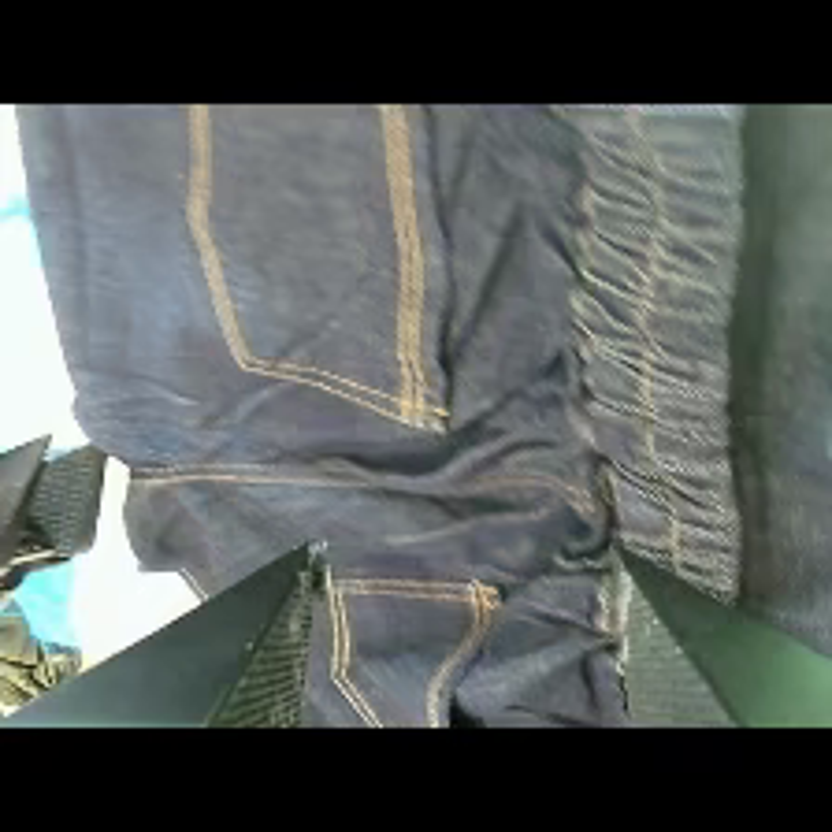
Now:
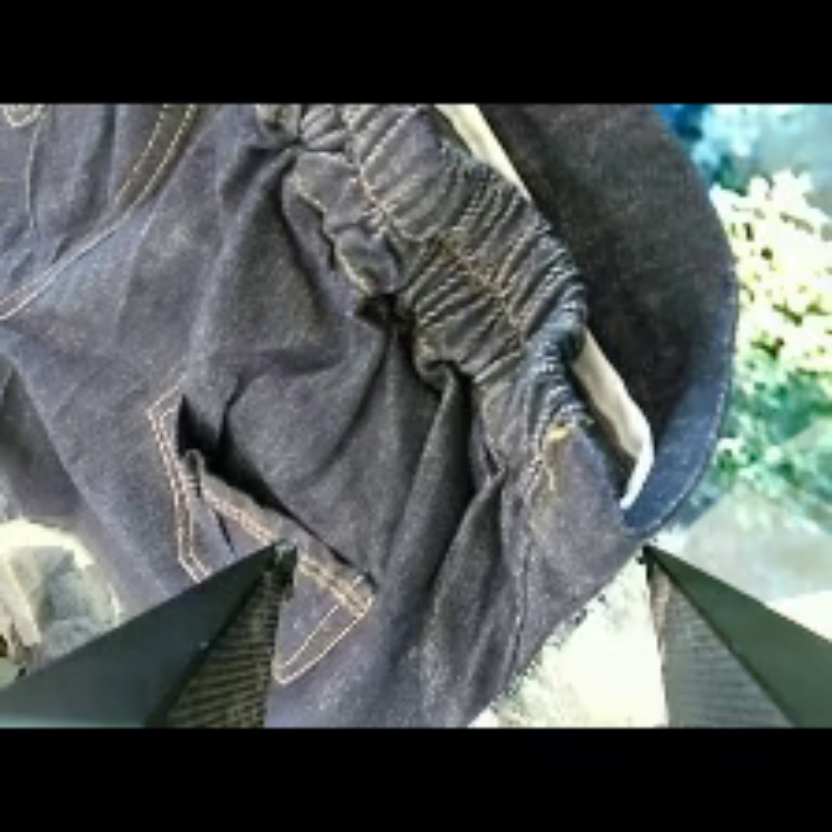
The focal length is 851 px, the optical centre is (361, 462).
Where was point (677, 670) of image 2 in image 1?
on the gripper
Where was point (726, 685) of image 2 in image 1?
on the gripper
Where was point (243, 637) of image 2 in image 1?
on the gripper
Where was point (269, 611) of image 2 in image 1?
on the gripper
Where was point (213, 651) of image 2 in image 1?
on the gripper
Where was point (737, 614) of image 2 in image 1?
on the gripper
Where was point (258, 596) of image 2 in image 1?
on the gripper
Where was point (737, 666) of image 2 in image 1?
on the gripper
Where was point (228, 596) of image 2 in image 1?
on the gripper
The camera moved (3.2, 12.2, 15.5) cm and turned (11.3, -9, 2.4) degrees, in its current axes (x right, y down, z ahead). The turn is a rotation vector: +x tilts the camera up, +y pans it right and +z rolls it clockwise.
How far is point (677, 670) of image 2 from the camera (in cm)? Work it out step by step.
Match in image 1: it moves with the camera, so can't triangulate
Estimated depth ≈ 14.4 cm
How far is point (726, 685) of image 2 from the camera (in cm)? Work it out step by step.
Match in image 1: it moves with the camera, so can't triangulate
Estimated depth ≈ 12.6 cm
